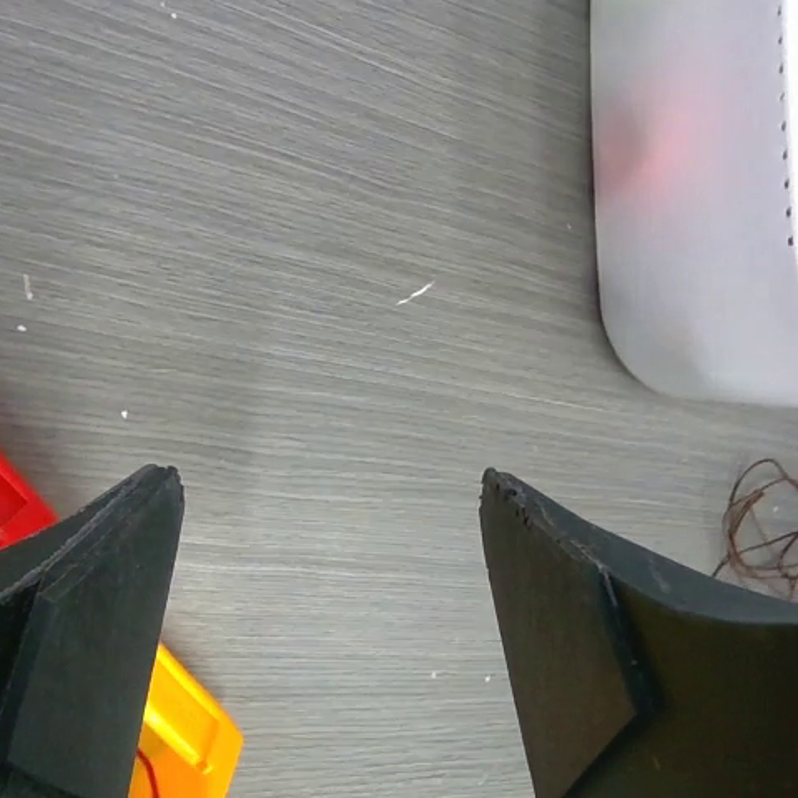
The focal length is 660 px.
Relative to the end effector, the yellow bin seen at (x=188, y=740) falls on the left.
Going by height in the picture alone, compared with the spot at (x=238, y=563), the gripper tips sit higher.
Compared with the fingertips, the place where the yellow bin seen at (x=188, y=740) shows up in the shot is lower.
